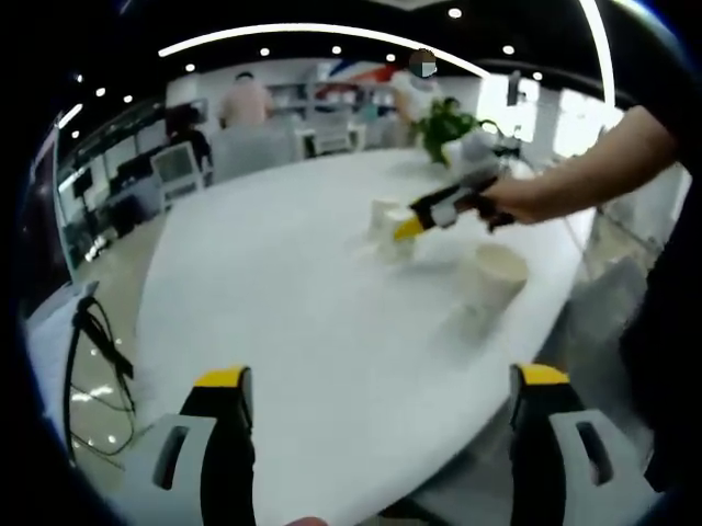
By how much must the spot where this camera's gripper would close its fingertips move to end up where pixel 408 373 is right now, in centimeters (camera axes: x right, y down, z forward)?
(4.2, 6.9, 12.3)

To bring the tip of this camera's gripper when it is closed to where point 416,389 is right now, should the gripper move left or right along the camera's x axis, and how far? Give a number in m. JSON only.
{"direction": "right", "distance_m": 0.049}

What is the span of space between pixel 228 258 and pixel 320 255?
200mm

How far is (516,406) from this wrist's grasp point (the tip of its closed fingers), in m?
0.08

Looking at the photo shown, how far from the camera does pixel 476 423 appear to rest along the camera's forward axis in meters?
0.19

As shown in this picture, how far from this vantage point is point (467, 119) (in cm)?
68.8

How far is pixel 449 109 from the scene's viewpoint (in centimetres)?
73.8

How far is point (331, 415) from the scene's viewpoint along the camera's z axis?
8.05 inches

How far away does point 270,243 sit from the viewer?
17.81 inches

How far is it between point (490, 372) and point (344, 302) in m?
0.22

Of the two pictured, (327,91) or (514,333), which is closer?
(514,333)

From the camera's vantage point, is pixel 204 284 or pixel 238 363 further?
pixel 204 284

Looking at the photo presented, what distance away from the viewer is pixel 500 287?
0.23m

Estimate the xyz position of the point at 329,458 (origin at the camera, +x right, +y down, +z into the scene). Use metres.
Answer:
(-0.043, 0.182, 0.167)

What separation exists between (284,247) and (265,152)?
31.78 inches

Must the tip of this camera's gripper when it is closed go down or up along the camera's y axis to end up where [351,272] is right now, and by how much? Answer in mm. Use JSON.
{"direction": "up", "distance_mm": 45}

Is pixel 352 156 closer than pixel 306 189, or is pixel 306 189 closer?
pixel 306 189

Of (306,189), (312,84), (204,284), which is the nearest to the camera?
(204,284)

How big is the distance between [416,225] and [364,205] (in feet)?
0.99

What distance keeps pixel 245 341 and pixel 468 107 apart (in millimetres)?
6205

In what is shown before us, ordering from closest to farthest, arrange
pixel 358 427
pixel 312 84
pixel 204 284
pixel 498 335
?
pixel 358 427 → pixel 498 335 → pixel 204 284 → pixel 312 84

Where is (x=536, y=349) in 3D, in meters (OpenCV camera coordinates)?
(0.232, 0.114, 0.259)

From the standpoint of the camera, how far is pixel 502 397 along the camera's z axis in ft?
0.70

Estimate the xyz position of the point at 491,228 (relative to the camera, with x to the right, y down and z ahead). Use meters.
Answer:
(0.190, -0.066, 0.339)

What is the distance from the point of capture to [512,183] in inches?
10.52

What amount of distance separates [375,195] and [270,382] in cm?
57.2

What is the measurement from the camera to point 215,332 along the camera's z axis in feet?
0.89
